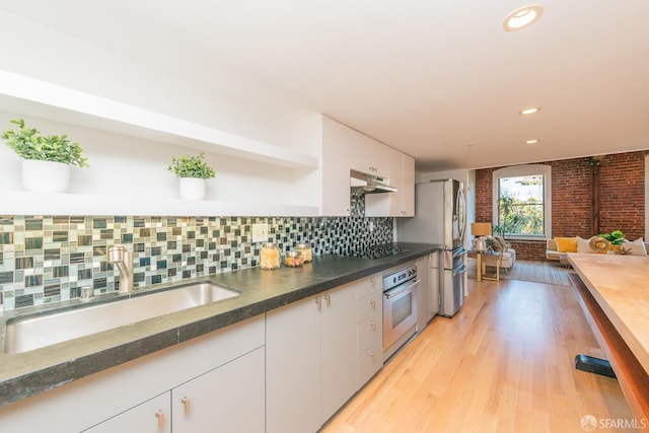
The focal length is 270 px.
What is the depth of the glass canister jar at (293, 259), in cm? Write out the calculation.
Endpoints: (284, 259), (303, 259)
Actual size ≈ 13.7 cm
Size in the image = 303 − 284 = 19 px
Depth = focal length × actual size ÷ size in the image = 270 × 13.7 ÷ 19 = 194.7 cm
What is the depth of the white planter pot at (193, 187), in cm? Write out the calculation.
Endpoints: (179, 189), (205, 189)
Actual size ≈ 14.1 cm
Size in the image = 205 − 179 = 26 px
Depth = focal length × actual size ÷ size in the image = 270 × 14.1 ÷ 26 = 146.4 cm
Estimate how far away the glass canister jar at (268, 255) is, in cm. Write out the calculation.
Endpoints: (270, 242), (270, 269)
Actual size ≈ 18.4 cm
Size in the image = 269 − 242 = 27 px
Depth = focal length × actual size ÷ size in the image = 270 × 18.4 ÷ 27 = 184.0 cm
